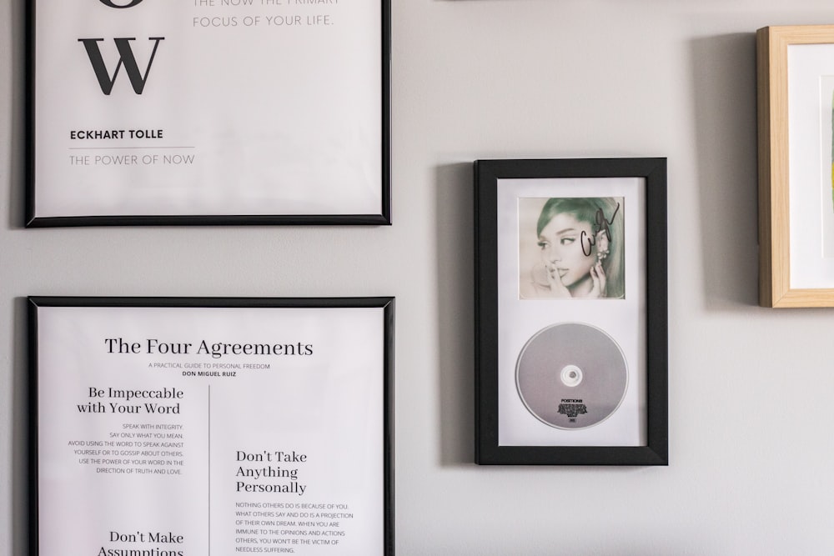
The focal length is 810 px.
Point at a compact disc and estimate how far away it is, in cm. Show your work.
Location: (571, 375)
Edge pixels: (515, 372), (627, 378)
Size in pixels = sqrt((627 - 515)**2 + (378 - 372)**2) = 112 px
True size ~ 12.0 cm
Distance from the camera = focal length * true size / size in pixels = 810 * 12.0 / 112 = 86.8 cm
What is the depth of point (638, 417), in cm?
86.9
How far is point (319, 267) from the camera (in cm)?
89.2
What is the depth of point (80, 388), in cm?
89.3
